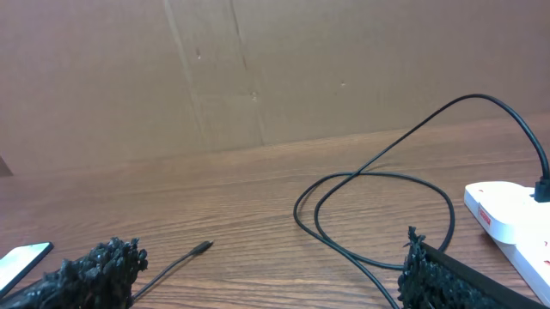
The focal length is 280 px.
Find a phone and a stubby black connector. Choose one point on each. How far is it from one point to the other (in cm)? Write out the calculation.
Phone: pixel (21, 258), depth ~ 43.3 cm
Stubby black connector: pixel (543, 184), depth ~ 26.6 cm
Offset in the image plane ~ 66.7 cm
Depth offset = 43.3 - 26.6 = 16.7 cm
Straight-line distance = sqrt(offset in the image plane**2 + depth offset**2) = sqrt(66.7**2 + 16.7**2) = 68.8 cm
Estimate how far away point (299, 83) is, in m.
0.59
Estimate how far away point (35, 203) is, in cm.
63.2
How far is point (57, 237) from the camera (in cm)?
48.4
